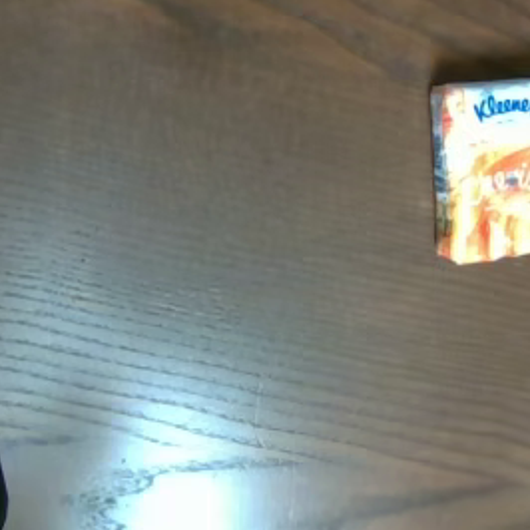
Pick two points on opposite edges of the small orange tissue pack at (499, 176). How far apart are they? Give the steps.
Physical size ≈ 7.3 cm
Edge pixels: (499, 82), (499, 258)
Size in pixels = 258 - 82 = 176 px
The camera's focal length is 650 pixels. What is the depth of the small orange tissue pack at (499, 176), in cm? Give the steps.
Distance = focal length · physical size / size in pixels = 650 · 7.3 / 176 = 27.0 cm
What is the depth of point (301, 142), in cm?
27.6
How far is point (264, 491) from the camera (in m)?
0.31
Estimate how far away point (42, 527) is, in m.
0.29
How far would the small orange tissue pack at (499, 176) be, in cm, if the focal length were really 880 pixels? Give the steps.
Distance = focal length · physical size / size in pixels = 880 · 7.3 / 176 = 36.5 cm
